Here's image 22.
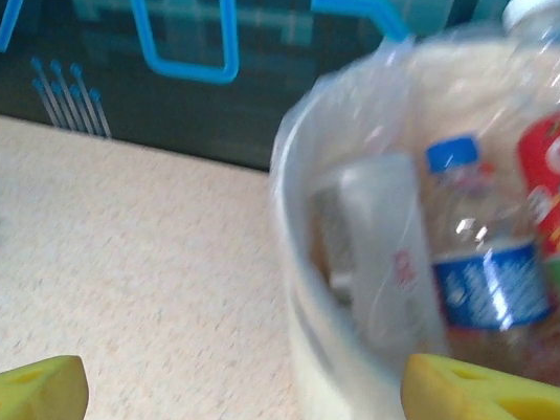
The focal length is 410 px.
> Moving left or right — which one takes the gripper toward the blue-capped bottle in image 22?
Right
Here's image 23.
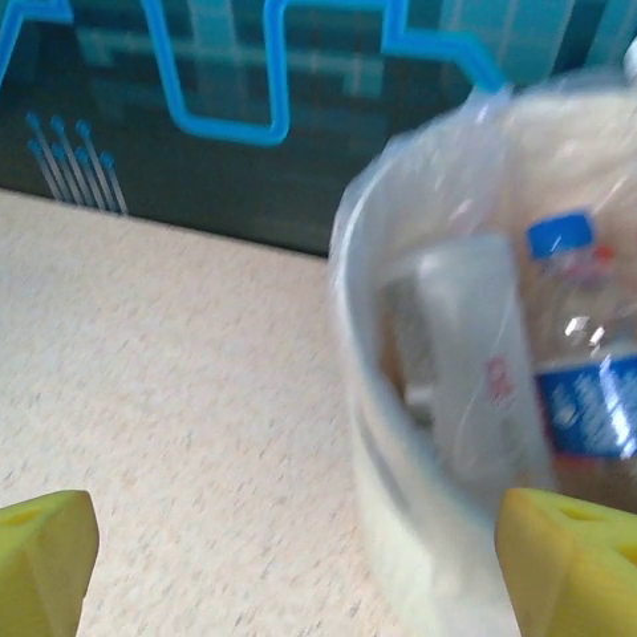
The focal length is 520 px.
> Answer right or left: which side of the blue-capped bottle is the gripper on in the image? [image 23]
Left
